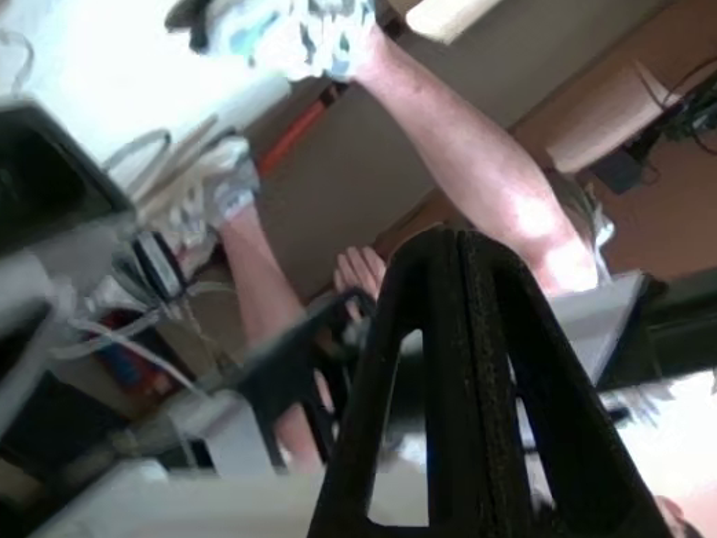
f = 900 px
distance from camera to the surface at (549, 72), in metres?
1.39
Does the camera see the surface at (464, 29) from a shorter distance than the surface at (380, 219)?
Yep.
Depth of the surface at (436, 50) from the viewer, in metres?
1.39
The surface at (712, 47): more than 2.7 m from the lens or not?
Nope.
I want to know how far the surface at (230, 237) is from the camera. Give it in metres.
1.49
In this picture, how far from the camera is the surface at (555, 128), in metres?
1.41
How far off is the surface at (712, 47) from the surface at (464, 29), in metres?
0.37
